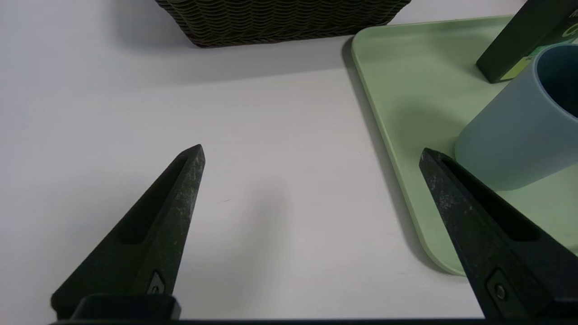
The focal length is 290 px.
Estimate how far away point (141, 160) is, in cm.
25.5
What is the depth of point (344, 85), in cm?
30.4
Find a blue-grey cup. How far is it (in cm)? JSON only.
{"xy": [516, 145], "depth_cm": 19.8}
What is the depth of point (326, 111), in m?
0.29
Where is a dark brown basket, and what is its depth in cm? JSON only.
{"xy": [219, 23], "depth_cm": 28.0}
